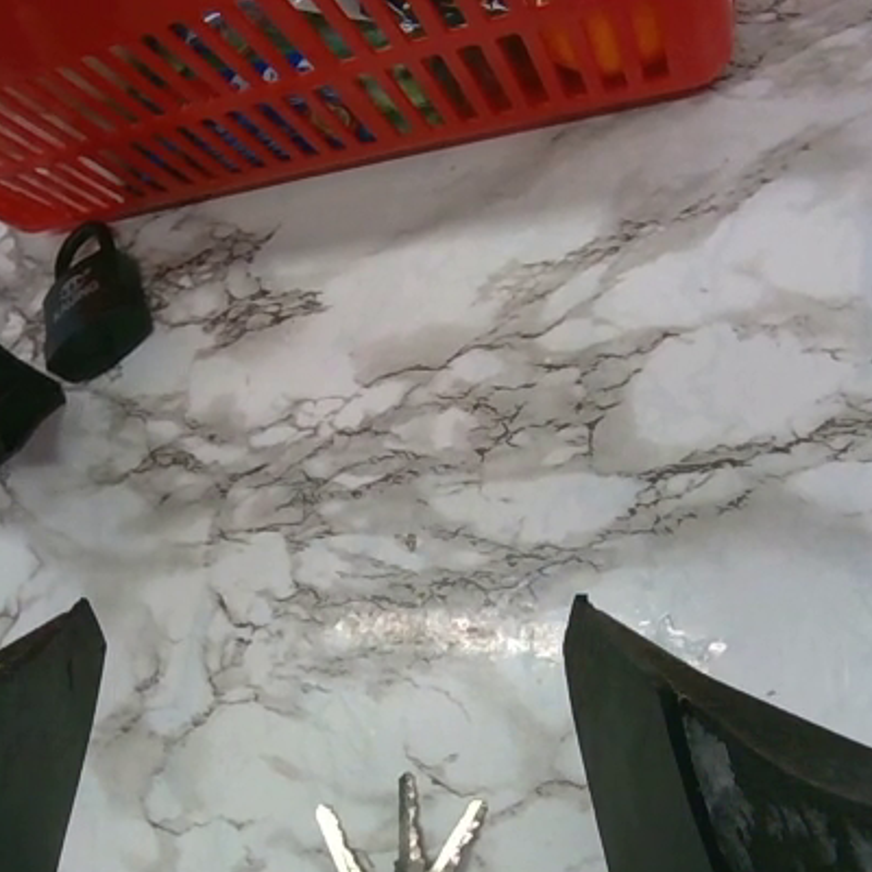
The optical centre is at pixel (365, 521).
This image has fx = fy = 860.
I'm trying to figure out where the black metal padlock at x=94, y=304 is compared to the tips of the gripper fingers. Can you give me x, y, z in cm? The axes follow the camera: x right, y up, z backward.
(-12.5, 12.5, -26.5)
